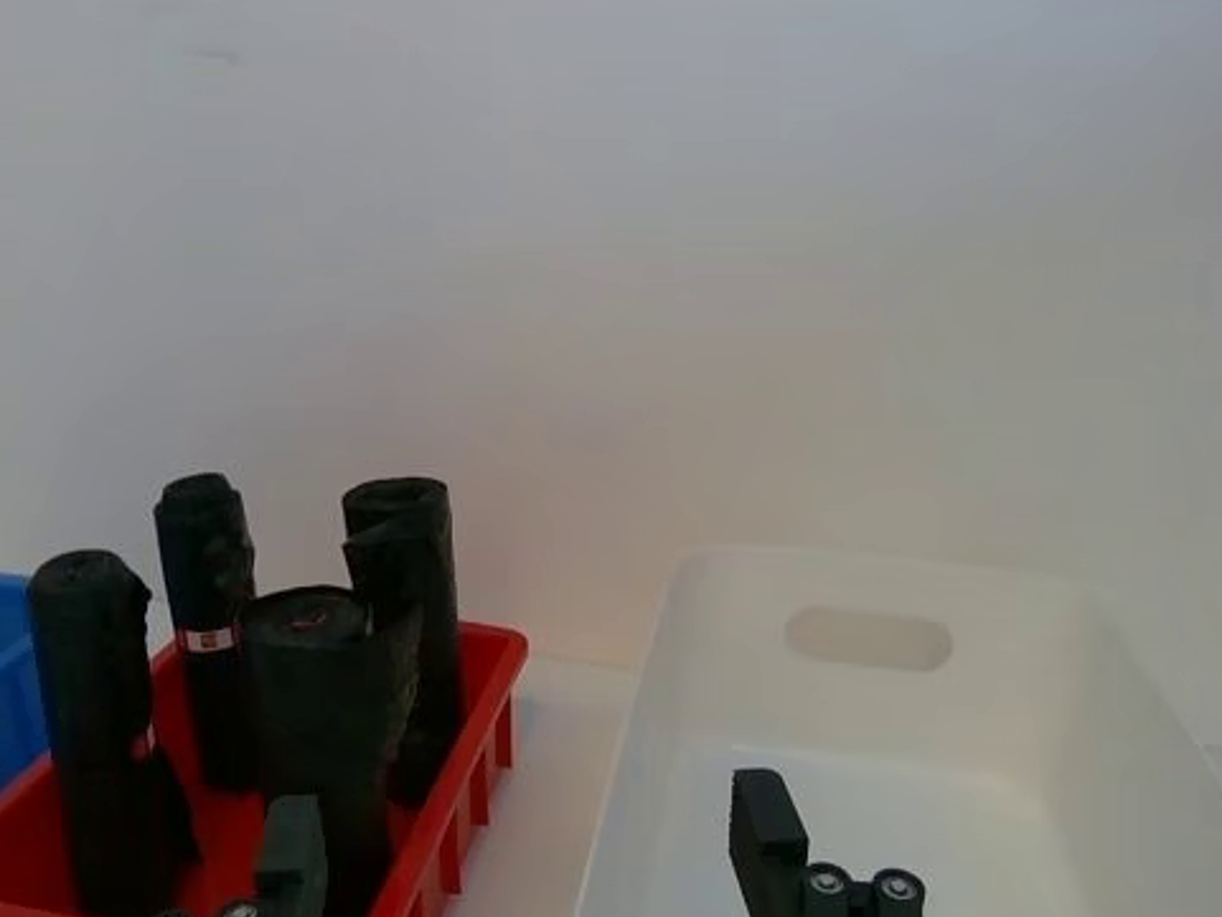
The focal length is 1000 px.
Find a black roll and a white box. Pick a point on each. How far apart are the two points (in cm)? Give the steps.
Black roll: pixel (128, 819), depth ≈ 39.5 cm
White box: pixel (969, 730), depth ≈ 49.0 cm
Gap across the image ≈ 37.8 cm
Depth gap = 49.0 - 39.5 = 9.5 cm
Straight-line distance = √(gap across the image² + depth gap²) = √(37.8² + 9.5²) = 39.0 cm
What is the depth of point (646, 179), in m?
0.505
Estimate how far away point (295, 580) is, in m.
0.668
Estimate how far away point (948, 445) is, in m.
0.510
